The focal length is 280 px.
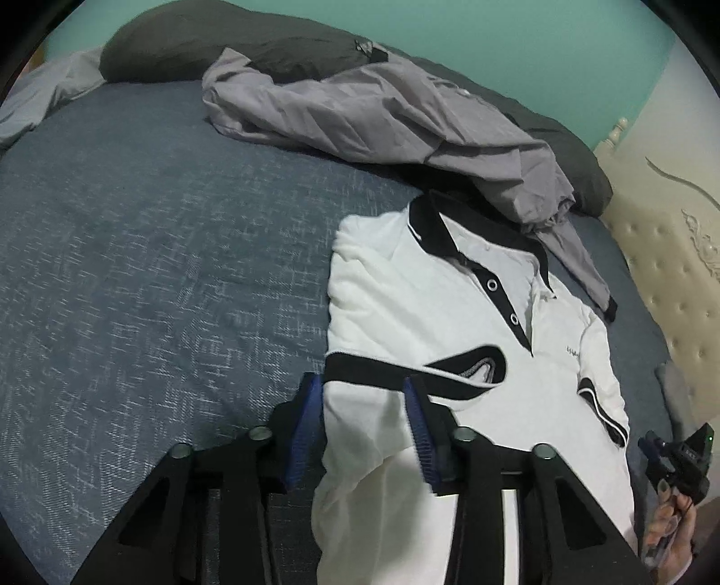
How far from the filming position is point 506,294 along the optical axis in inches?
10.59

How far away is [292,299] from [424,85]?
1.142 feet

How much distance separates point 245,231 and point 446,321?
0.183 m

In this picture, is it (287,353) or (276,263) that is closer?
(287,353)

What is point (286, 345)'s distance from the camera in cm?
17.0

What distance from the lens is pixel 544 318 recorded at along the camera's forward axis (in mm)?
291

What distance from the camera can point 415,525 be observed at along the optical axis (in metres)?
0.122

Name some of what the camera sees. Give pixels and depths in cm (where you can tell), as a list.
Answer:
- blue bedspread (134, 269): 15.3 cm
- dark pillow (216, 45)
- cream tufted headboard (675, 269)
- grey jacket (383, 117): 26.7 cm
- white polo shirt (450, 315): 23.0 cm

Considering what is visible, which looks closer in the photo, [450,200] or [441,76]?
[450,200]

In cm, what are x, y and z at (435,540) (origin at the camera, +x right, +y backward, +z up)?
(4.6, -11.9, -14.2)

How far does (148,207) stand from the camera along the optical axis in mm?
188

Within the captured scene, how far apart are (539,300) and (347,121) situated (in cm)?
32.2

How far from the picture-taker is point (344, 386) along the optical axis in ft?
0.478

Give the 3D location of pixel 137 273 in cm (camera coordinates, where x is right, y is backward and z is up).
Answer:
(-16.0, -15.3, 2.4)

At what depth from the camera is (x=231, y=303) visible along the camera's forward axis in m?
0.172

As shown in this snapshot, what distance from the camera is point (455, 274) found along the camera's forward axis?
0.881 ft

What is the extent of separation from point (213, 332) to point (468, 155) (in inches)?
15.23

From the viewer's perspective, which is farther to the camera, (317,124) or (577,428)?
(317,124)
